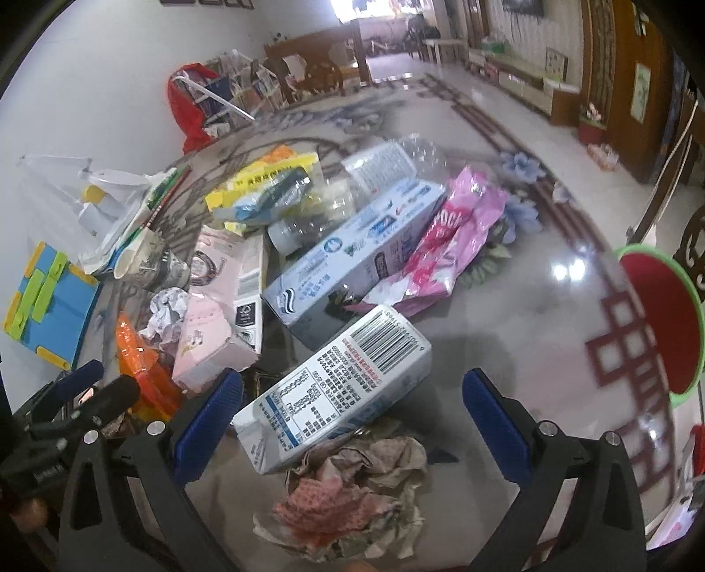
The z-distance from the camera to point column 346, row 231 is 7 inches.
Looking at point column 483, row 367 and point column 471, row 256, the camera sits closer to point column 483, row 367.
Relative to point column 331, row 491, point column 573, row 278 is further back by 3 inches.
